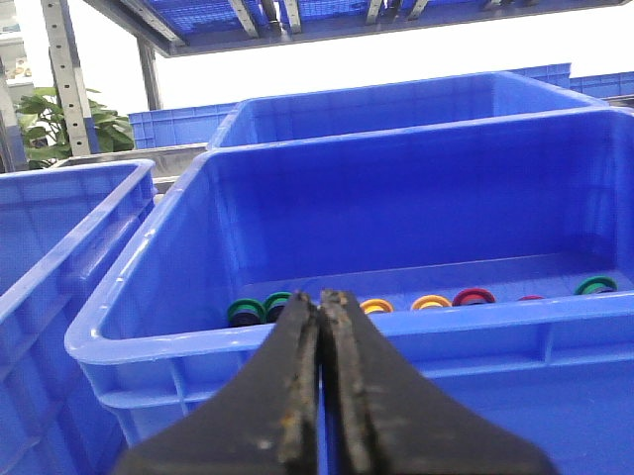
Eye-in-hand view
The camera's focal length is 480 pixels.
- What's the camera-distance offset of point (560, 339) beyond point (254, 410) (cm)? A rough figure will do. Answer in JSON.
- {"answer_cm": 14}
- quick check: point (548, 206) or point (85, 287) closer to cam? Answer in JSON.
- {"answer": "point (85, 287)"}
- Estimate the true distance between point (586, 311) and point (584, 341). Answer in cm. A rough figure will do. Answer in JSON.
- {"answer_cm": 2}
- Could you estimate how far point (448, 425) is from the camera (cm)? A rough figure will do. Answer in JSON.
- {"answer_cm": 6}
